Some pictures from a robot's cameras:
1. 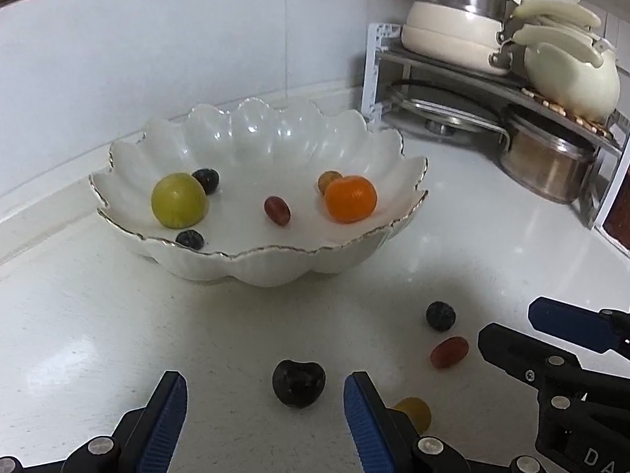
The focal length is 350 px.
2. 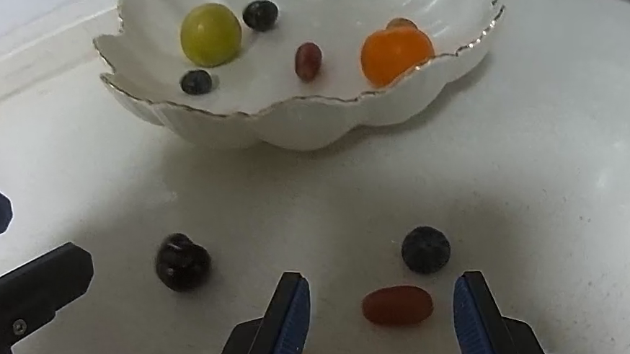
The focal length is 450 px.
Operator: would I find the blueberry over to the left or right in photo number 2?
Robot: right
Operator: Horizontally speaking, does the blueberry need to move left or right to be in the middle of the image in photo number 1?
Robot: left
